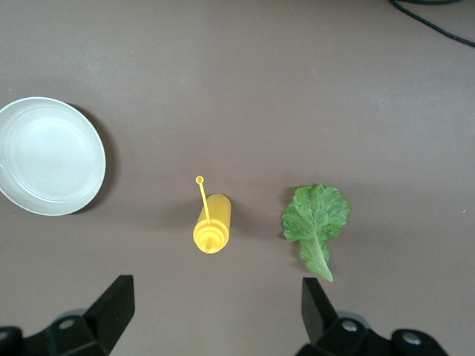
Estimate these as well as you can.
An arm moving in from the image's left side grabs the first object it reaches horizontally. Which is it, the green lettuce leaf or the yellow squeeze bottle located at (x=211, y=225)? The yellow squeeze bottle
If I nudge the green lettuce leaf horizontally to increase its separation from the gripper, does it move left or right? Right
